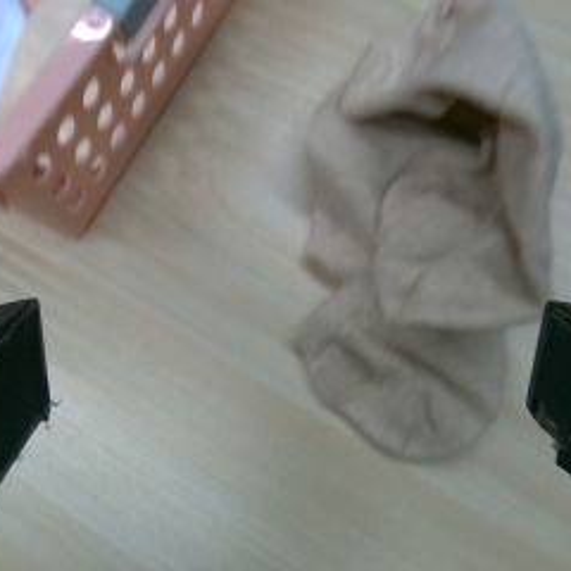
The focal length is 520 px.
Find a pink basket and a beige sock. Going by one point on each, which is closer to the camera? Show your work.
Pink basket: at (53, 160), depth ≈ 16.7 cm
Beige sock: at (434, 134), depth ≈ 20.9 cm
Comparison: 16.7 < 20.9
Closer: pink basket
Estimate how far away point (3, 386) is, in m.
0.077
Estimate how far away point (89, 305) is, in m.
0.212
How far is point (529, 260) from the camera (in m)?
0.194
